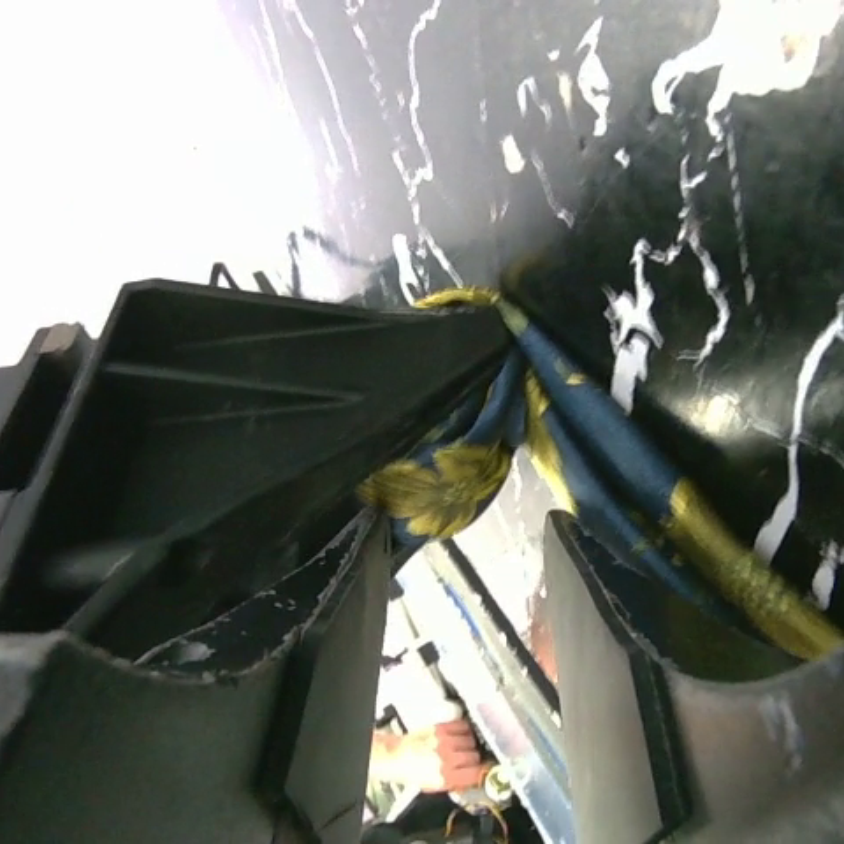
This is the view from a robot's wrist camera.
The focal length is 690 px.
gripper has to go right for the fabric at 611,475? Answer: Yes
